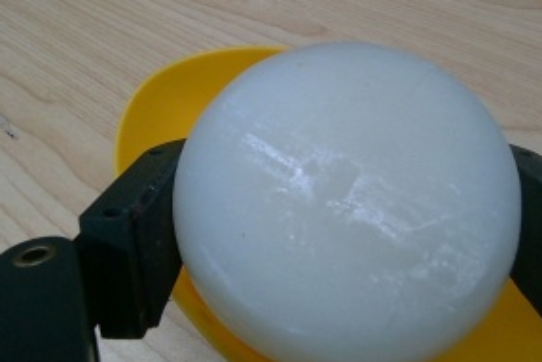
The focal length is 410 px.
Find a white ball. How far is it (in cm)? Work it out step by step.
Location: (347, 203)
Endpoints: (175, 210), (520, 210)
Size in the image = 520 - 175 = 345 px
True size: about 6.2 cm
Depth = focal length * true size / size in the image = 410 * 6.2 / 345 = 7.4 cm
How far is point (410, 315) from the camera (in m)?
0.063
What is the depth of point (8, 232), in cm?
15.9
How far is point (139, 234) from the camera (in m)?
0.068
